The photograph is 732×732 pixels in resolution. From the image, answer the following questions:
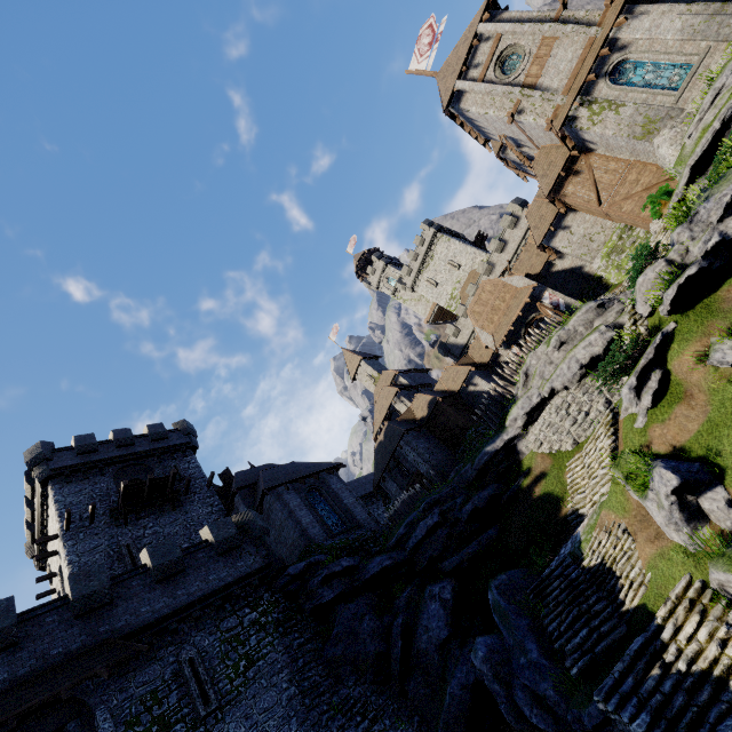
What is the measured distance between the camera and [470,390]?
33.7 metres

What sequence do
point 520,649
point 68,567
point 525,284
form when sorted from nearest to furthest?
point 520,649 → point 68,567 → point 525,284

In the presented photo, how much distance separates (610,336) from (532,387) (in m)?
4.98

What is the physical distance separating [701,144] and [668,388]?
12.7 metres

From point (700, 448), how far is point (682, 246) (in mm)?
7046

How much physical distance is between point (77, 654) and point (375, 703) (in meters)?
12.3

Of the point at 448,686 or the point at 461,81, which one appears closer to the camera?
the point at 448,686

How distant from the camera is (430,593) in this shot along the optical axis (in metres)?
18.0

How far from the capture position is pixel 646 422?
13.0 m

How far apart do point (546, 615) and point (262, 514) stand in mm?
17406

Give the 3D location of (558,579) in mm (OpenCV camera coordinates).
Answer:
(7294, 8073, 13852)

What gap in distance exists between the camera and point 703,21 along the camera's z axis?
17.6 meters

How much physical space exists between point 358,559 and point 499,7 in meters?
37.4

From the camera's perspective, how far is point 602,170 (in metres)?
23.4

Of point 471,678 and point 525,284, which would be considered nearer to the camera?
point 471,678

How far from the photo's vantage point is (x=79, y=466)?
2712 centimetres

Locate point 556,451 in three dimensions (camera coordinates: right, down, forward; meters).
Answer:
(10.76, 4.81, 20.67)

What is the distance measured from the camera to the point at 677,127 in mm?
18297

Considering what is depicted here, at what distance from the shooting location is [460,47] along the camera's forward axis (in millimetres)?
27156

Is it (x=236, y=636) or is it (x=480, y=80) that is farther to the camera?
(x=480, y=80)

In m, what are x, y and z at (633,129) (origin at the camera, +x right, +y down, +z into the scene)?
(14.48, -12.81, 19.84)

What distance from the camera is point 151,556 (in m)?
17.7

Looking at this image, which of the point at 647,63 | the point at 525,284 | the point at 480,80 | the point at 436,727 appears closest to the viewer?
the point at 436,727
